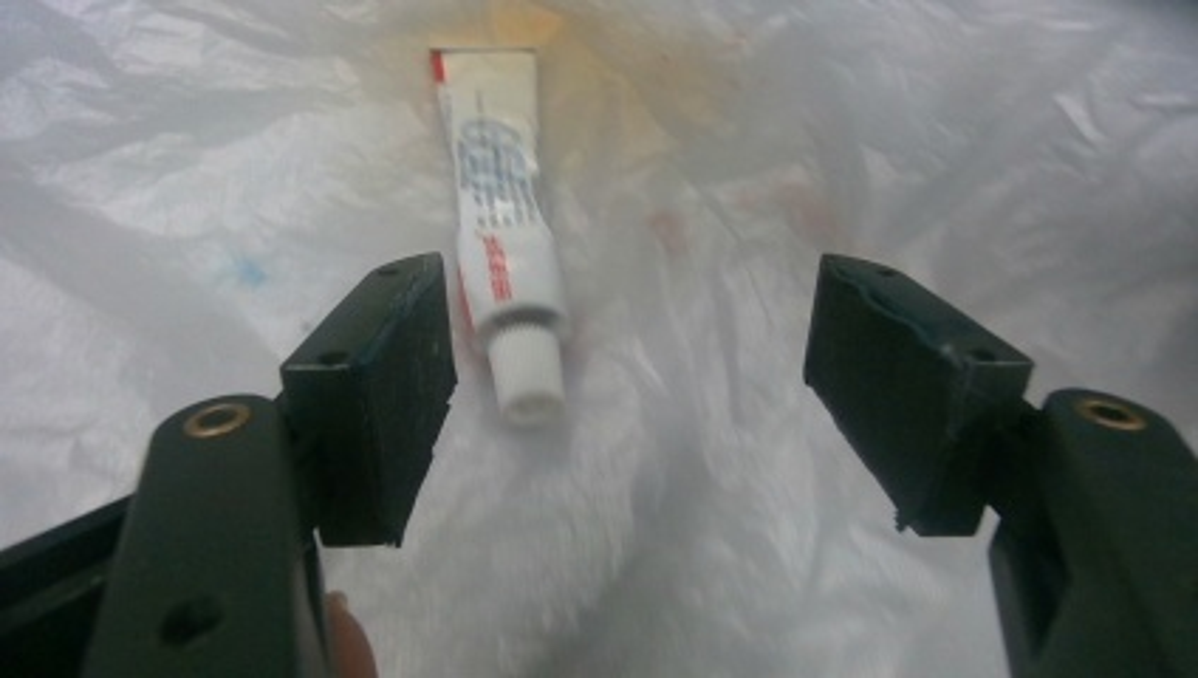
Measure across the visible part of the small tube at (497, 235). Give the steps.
Real size ~ 2.2 cm
Edge pixels: (457, 240), (550, 229)
Size in pixels = sqrt((550 - 457)**2 + (240 - 229)**2) = 94 px
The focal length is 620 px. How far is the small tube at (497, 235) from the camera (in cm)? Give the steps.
Distance = focal length * real size / size in pixels = 620 * 2.2 / 94 = 14.5 cm
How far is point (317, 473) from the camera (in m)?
0.07
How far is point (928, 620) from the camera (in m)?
0.12
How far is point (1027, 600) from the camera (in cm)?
6.6
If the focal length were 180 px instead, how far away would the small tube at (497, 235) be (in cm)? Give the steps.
Distance = focal length * real size / size in pixels = 180 * 2.2 / 94 = 4.2 cm
